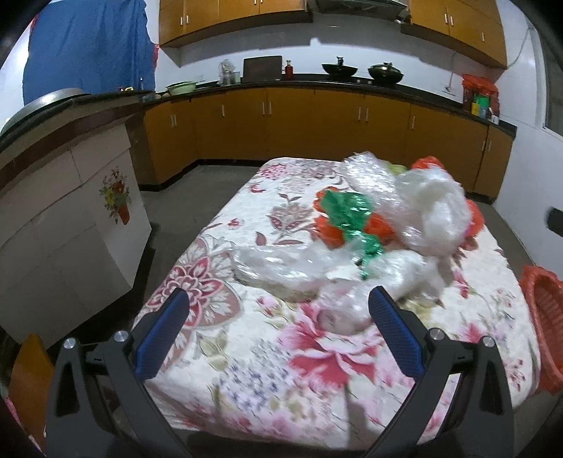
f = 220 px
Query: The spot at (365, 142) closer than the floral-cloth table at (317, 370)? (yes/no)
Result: No.
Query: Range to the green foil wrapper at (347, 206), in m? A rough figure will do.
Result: Somewhere near 0.27 m.
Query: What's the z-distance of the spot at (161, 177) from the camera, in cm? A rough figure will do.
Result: 156 cm or so.
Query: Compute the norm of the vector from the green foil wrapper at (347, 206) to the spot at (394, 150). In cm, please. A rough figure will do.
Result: Approximately 158 cm.
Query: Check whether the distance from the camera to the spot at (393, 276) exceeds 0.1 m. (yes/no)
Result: Yes.
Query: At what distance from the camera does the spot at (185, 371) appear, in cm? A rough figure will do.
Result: 15 cm.
